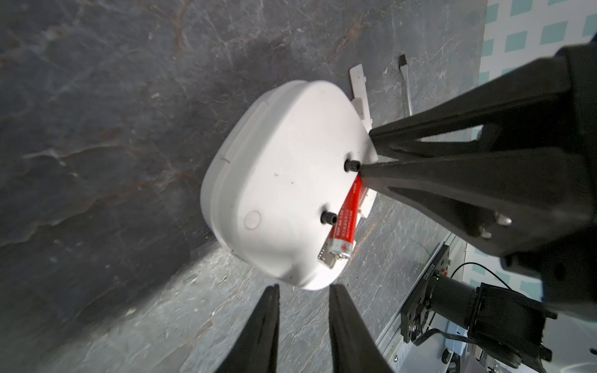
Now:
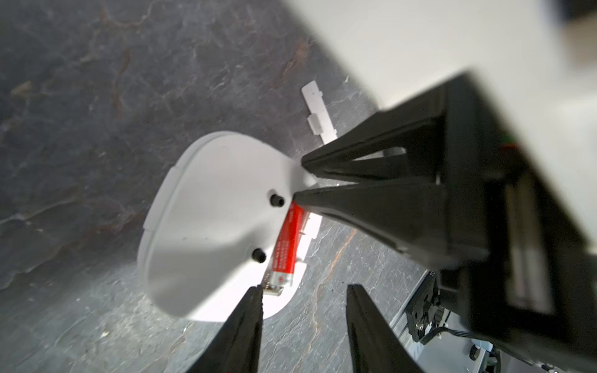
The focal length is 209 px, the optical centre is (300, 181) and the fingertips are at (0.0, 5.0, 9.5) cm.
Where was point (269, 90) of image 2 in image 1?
[322, 63]
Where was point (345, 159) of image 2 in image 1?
[423, 136]
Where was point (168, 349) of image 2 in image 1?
[194, 334]
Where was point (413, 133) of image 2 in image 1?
[524, 109]
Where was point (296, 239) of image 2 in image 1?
[356, 213]
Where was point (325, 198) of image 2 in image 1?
[410, 169]
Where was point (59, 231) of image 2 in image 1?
[97, 180]
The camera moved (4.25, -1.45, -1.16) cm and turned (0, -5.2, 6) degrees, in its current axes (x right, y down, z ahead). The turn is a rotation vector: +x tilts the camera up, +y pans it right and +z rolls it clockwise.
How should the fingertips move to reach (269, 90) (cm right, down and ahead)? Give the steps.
Same point in image 1: (322, 63)
Lens distortion: small
Without the rotation = (322, 63) rotated by (0, 5.2, -6) degrees = (329, 59)
Disparity in x = 329 - 269 = 60 px
Pixels from centre = 329 - 300 = 29 px
Depth = (focal length · move right - pixels from centre · move ahead) / disparity = (209 · 4.25 - 29 · (-1.16)) / 60 = (888.25 - (-33.64)) / 60 = 921.89 / 60 = 15.4 cm
Right of the camera ≈ -2.3 cm
Down from the camera ≈ -6.3 cm
From the fingertips = (right, down, depth) - fingertips = (-2.3, -6.3, 15.4) - (0.0, 5.0, 9.5) = (-2.3, -11.3, 5.9) cm
If I closed now, would that point be between the fingertips? no
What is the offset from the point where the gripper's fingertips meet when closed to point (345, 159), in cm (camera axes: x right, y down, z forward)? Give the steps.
Same point in image 1: (423, 136)
Lens distortion: small
Without the rotation = (423, 136) rotated by (0, 5.2, -6) degrees = (444, 119)
Disparity in x = 444 - 345 = 99 px
Pixels from centre = 444 - 300 = 144 px
Depth = (focal length · move right - pixels from centre · move ahead) / disparity = (209 · 4.25 - 144 · (-1.16)) / 99 = (888.25 - (-167.04)) / 99 = 1055.29 / 99 = 10.7 cm
Right of the camera = (x - centre x) · depth / focal length = (345 - 300) · 10.7 / 209 = 2.3 cm
Down from the camera = (y - centre y) · depth / focal length = (159 - 181) · 10.7 / 209 = -1.1 cm
From the fingertips = (right, down, depth) - fingertips = (2.3, -1.1, 10.7) - (0.0, 5.0, 9.5) = (2.3, -6.1, 1.2) cm
If I closed now, would that point be between the fingertips? no
